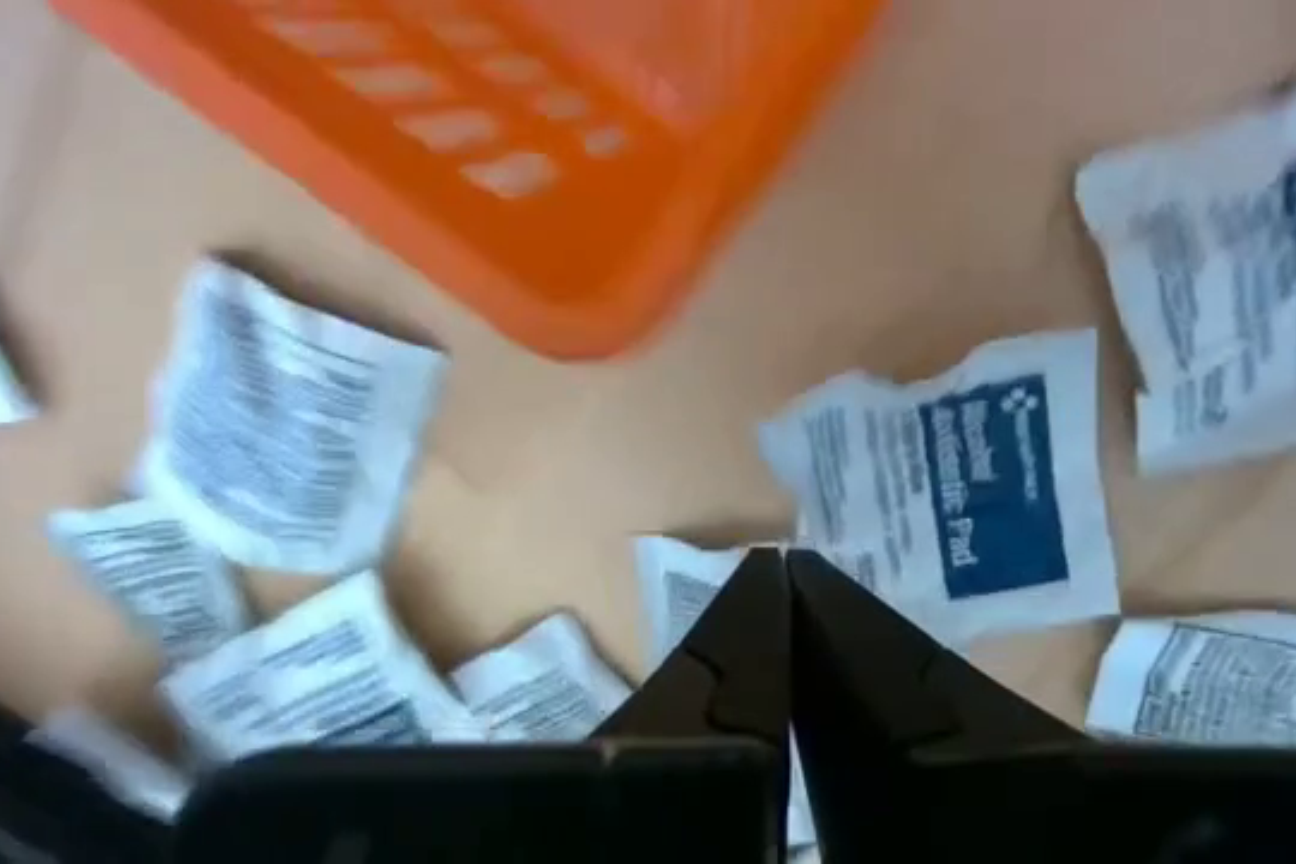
> If this photo were rotated 180 degrees, which would then sit nearer the top edge, the white printed sachet at (1273, 219) or the small white packet at (298, 394)?
the small white packet
> In the picture, if the white printed sachet at (1273, 219) slid a little to the left, would the sideways gap between the white printed sachet at (1273, 219) and the small white packet at (298, 394) widen?
no
> Would shoving the white printed sachet at (1273, 219) leftward bring it closer to the middle of the picture?
yes
